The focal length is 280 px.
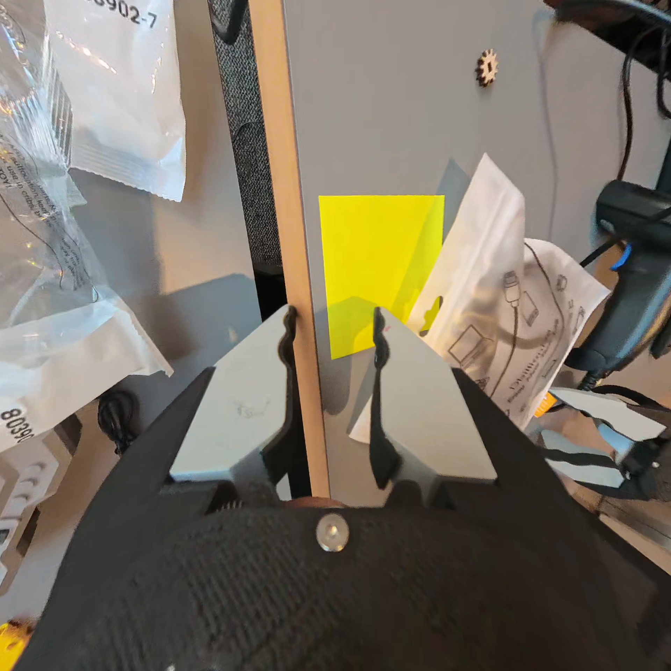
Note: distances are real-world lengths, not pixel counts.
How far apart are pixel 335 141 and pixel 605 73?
9.61 inches

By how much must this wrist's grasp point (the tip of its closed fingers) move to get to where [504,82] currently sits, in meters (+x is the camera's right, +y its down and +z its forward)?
(0.095, -0.127, 0.006)

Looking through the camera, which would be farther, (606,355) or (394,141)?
(606,355)

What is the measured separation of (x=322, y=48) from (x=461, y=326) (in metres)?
0.140

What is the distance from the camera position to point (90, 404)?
163 millimetres

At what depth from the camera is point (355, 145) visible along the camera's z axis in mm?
123

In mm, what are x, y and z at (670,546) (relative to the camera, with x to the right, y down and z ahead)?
(4968, 3128, 4175)

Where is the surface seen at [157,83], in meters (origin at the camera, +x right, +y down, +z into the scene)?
(-0.081, -0.115, 0.128)

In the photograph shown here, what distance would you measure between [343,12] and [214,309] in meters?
0.155

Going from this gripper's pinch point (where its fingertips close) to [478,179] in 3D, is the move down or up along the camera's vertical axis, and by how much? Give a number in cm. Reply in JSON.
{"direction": "up", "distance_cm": 6.3}

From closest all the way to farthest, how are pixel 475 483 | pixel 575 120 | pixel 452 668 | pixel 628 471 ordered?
pixel 452 668 < pixel 475 483 < pixel 575 120 < pixel 628 471

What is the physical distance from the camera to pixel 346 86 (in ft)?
0.375

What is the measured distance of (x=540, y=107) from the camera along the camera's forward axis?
18.0 cm

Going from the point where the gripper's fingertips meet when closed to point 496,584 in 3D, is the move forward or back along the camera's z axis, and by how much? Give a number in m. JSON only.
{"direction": "back", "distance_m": 0.108}

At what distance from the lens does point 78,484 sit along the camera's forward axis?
0.171 m

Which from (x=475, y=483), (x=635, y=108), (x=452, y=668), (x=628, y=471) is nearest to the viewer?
(x=452, y=668)

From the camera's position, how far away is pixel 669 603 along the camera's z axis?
680 millimetres

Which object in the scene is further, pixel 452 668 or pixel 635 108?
pixel 635 108

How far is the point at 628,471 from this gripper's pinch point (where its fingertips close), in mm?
359

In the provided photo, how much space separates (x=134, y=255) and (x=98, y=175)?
3.9cm

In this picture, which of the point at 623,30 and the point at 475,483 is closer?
the point at 475,483

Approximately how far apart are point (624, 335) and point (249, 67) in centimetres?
94.6

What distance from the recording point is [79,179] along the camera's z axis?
136mm

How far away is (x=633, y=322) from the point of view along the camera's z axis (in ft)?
0.816

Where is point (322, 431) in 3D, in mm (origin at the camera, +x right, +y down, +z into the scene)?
(-7, 54, 159)

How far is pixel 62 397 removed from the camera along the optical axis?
0.117 metres

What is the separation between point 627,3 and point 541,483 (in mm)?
223
